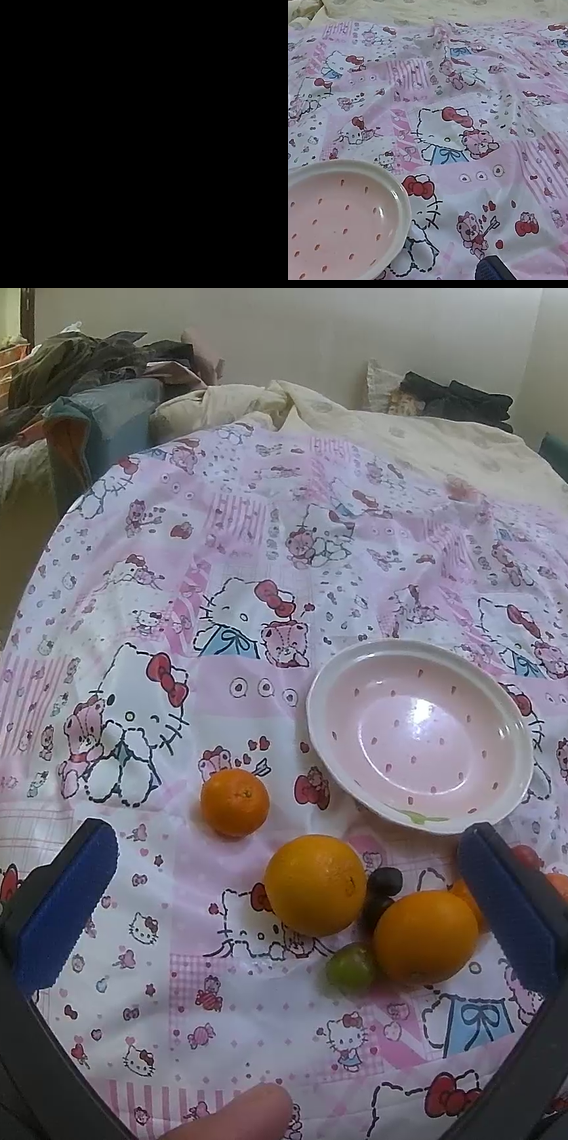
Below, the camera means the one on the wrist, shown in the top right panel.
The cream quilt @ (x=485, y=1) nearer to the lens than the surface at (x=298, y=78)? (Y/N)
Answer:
N
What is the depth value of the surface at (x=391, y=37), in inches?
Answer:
31.0 inches
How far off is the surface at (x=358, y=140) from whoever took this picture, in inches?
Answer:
16.9 inches
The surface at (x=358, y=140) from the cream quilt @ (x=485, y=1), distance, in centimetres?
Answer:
96.6 centimetres
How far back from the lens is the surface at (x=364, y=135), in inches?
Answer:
17.3 inches
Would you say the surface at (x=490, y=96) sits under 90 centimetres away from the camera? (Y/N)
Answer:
Y
